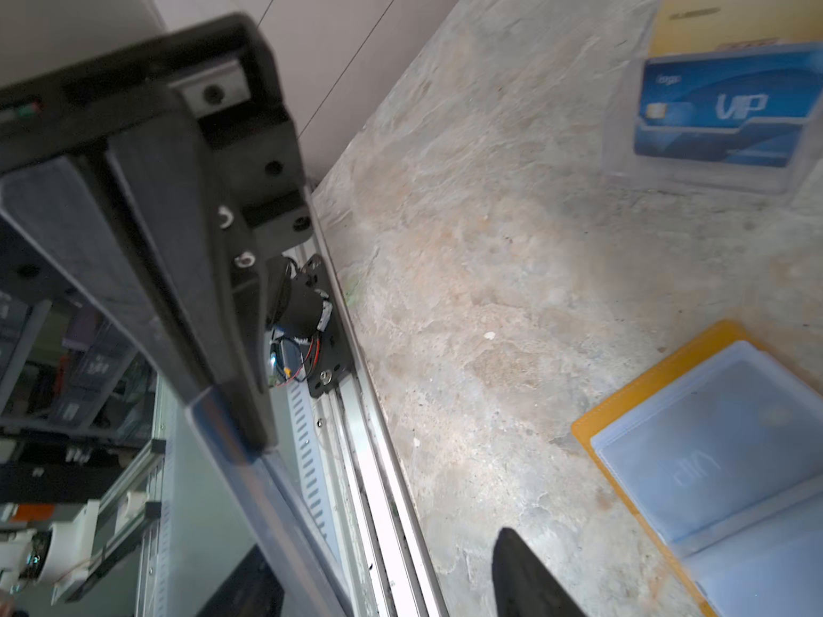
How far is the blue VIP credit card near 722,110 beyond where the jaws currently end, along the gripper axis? Approximately 18 centimeters.
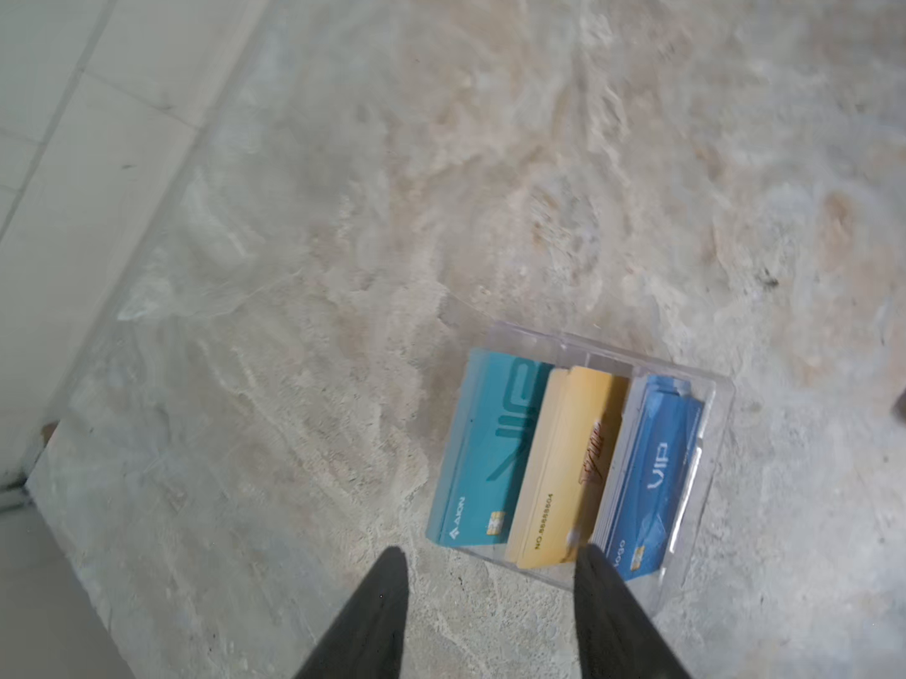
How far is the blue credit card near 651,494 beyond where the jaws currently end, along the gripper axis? Approximately 8 centimeters.
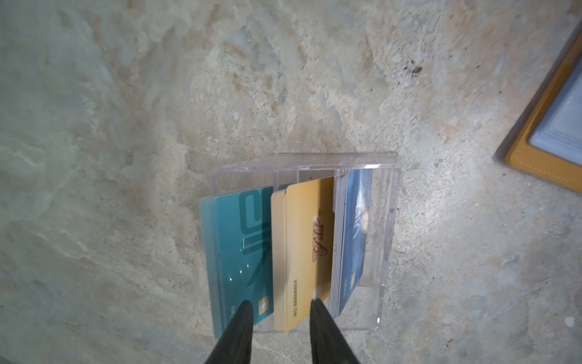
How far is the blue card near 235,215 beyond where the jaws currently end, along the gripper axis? Approximately 3 centimeters.
